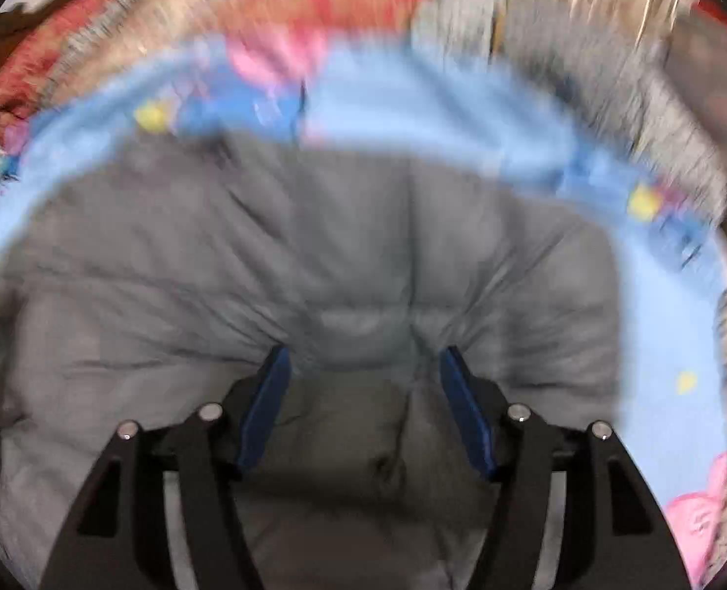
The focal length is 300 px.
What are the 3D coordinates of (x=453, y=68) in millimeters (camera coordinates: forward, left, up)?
(205, -82, 202)

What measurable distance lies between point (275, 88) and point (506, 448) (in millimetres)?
311

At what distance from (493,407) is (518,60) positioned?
11.91 inches

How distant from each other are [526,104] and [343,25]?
7.55 inches

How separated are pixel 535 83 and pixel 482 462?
0.31 metres

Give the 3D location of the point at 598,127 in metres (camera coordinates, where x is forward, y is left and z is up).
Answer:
(0.211, -0.252, 0.174)

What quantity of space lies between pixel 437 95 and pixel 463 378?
243 millimetres

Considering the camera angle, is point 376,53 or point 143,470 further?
point 376,53

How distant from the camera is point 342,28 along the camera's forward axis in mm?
208

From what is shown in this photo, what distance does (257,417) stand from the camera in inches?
3.12

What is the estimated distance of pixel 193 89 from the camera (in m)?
0.22

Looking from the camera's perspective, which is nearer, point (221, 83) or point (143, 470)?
point (143, 470)

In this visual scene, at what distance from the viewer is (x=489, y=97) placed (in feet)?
0.70

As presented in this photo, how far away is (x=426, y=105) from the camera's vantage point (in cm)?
22.6

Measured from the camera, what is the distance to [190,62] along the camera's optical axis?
21.0 cm

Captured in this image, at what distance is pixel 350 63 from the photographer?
220 millimetres

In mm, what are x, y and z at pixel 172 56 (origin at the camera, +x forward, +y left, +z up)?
(202, 211, 258)

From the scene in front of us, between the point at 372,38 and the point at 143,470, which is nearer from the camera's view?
the point at 143,470

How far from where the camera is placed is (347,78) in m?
0.23

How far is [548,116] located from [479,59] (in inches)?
3.30

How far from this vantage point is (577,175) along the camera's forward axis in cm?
23.4
